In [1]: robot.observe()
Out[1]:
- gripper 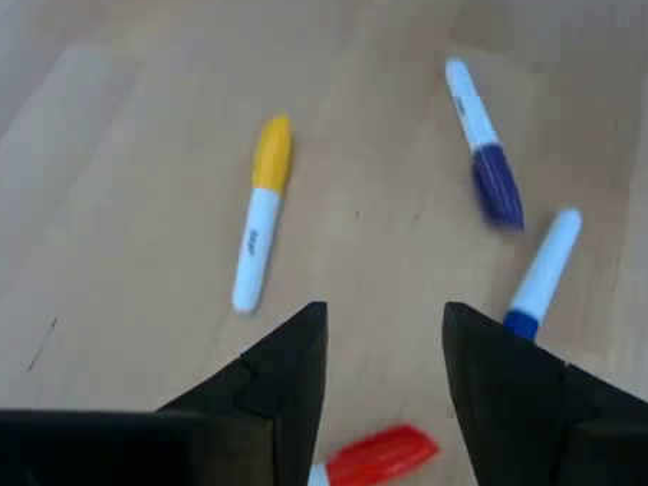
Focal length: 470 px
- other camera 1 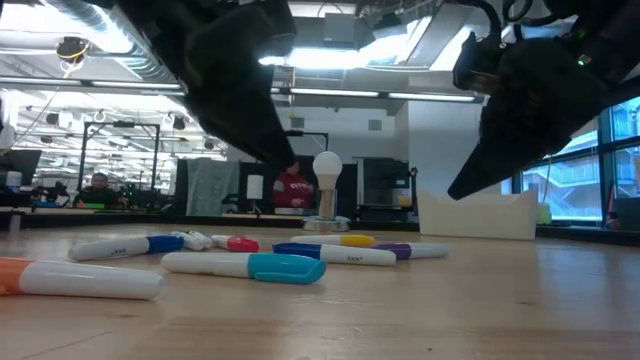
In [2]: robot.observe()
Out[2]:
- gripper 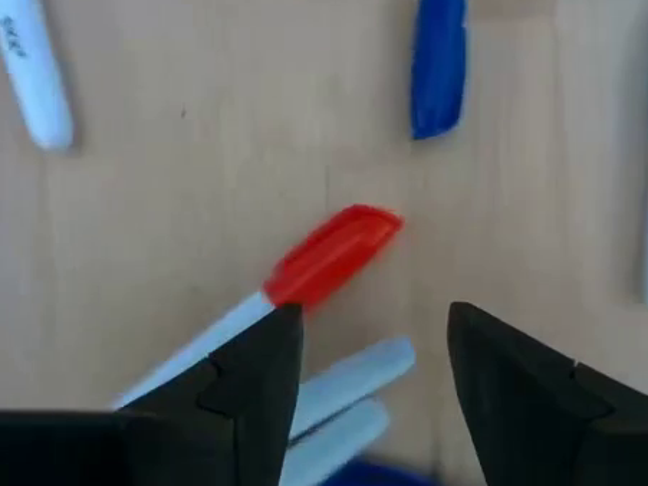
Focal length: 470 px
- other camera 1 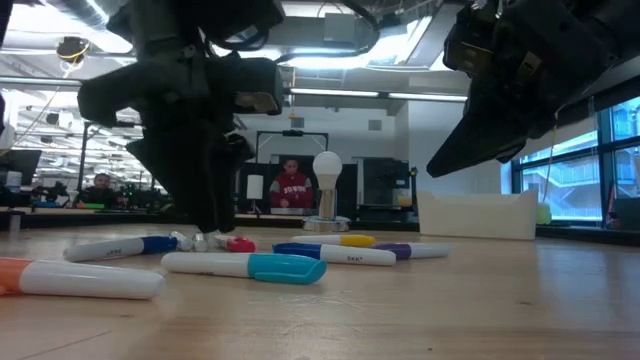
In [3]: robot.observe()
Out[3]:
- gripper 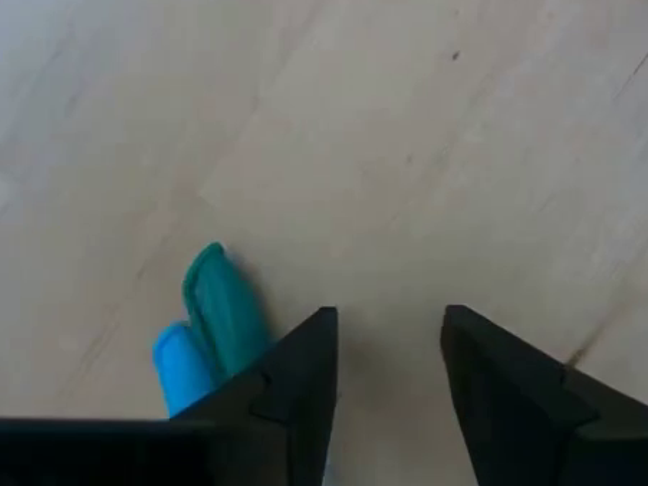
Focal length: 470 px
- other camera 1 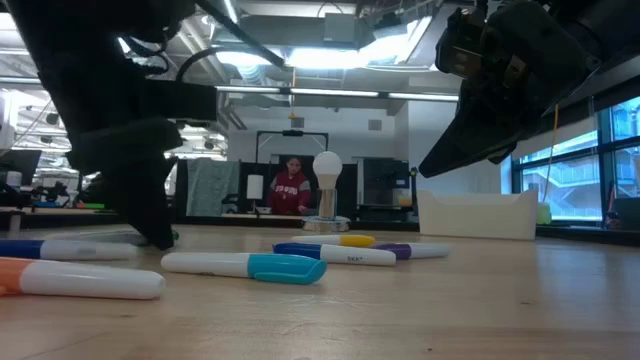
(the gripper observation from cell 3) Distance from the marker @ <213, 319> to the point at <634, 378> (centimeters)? 9.6 cm
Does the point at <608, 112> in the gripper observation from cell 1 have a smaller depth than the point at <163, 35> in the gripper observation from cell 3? no
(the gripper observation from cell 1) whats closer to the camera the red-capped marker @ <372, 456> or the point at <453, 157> the red-capped marker @ <372, 456>
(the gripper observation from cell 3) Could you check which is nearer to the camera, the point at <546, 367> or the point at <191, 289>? the point at <546, 367>
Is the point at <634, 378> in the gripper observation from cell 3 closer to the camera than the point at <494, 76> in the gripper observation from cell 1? yes
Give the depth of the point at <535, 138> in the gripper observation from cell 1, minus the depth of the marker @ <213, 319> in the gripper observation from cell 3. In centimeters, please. 9.9 cm
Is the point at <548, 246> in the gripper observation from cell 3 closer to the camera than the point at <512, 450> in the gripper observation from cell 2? no
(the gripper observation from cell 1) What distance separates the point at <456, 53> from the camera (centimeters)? 23.0 cm
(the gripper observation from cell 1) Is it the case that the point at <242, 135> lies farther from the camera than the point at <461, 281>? yes
